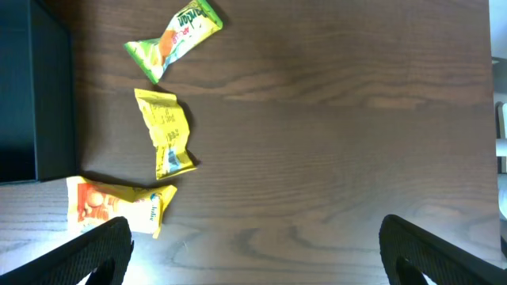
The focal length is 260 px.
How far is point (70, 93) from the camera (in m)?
0.31
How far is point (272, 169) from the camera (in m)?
0.37
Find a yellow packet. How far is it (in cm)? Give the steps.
Pixel: (101, 201)
Edges: (69, 203), (163, 210)
Apparent size = √((163 − 69)² + (210 − 203)²) = 94 px
Physical size ≈ 10.4 cm
Distance = focal length × physical size / apparent size = 260 × 10.4 / 94 = 28.8 cm
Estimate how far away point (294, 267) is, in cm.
36.9
